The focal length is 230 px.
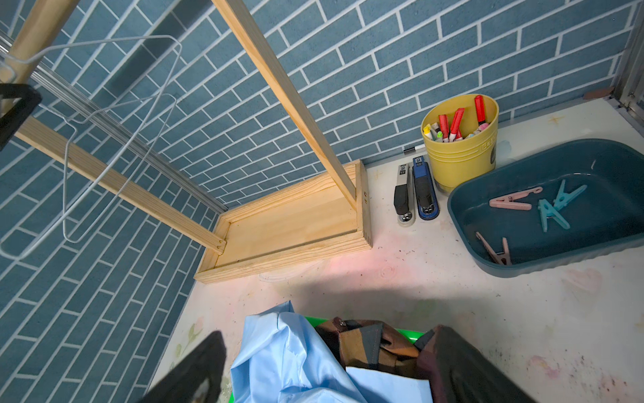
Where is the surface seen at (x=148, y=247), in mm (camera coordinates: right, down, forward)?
(-576, 115, 738)

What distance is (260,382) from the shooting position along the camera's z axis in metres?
0.340

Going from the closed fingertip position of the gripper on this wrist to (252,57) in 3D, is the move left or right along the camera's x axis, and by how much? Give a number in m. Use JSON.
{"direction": "left", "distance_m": 0.103}

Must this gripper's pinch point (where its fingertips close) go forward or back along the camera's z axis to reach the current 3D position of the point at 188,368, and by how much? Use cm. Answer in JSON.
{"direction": "back", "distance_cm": 2.3}

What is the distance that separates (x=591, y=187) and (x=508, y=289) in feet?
0.694

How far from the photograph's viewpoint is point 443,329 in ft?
0.297

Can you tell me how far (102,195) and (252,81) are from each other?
1.782 feet

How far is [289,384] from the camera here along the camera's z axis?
0.327 metres

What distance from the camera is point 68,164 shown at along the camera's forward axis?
497 millimetres

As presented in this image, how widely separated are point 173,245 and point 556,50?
110.8 centimetres

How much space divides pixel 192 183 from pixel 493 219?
0.960m

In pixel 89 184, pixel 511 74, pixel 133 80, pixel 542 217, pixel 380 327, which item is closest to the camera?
pixel 380 327

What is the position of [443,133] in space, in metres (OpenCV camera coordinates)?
(0.222, -0.132, 0.424)

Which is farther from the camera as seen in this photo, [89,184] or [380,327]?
[89,184]

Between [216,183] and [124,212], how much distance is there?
0.937 ft

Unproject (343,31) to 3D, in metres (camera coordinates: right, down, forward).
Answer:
(0.037, -0.334, 0.458)

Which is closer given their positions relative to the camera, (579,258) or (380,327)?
(380,327)

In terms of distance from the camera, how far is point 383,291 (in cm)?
44.8

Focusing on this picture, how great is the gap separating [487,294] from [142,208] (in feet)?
2.632

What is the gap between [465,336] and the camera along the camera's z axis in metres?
0.349

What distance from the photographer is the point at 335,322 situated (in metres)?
0.327

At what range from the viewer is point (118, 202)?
68.9cm

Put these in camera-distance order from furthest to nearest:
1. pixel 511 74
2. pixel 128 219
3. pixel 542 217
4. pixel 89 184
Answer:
pixel 128 219
pixel 89 184
pixel 511 74
pixel 542 217

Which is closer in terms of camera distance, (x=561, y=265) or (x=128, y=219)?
(x=561, y=265)

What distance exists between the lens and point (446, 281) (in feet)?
1.325

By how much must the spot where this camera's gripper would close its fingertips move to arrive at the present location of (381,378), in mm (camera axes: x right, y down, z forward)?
(64, 132, 167)

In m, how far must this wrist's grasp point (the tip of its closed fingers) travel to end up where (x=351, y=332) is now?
0.240
